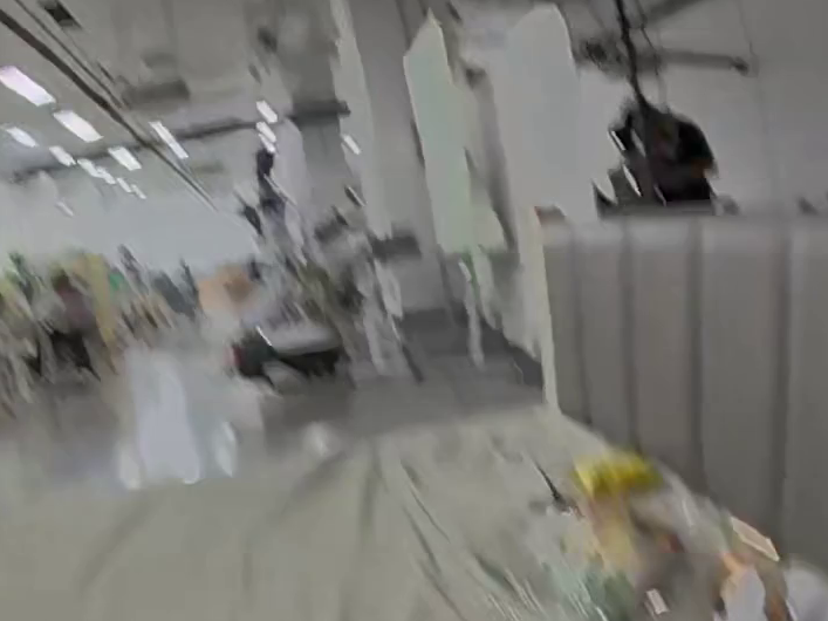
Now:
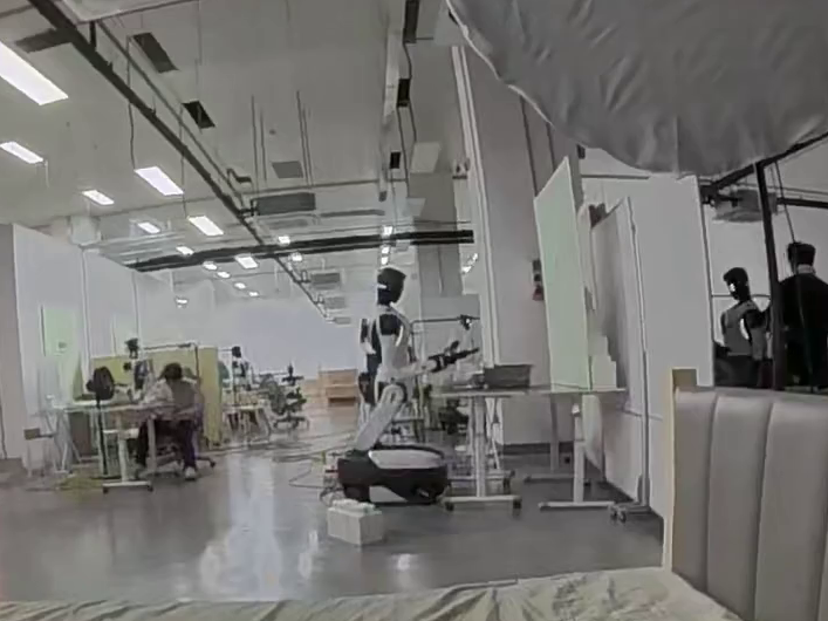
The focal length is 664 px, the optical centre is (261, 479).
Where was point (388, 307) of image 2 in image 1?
[266, 185]
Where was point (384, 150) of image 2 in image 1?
[254, 31]
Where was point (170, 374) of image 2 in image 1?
[59, 283]
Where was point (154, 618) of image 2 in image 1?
[33, 520]
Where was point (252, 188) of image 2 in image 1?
[122, 82]
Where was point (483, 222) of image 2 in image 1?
[362, 96]
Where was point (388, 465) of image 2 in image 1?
[282, 345]
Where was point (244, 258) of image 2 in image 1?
[122, 155]
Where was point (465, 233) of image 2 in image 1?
[342, 107]
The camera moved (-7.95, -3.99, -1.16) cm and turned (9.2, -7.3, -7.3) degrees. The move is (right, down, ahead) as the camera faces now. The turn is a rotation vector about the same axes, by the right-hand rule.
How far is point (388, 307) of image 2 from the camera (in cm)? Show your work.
In image 1: (266, 185)
Lens distortion: too large to triangulate
Depth by eye ≈ 415.7 cm
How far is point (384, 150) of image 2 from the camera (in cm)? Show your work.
In image 1: (254, 31)
Lens distortion: too large to triangulate
Depth by eye ≈ 755.2 cm
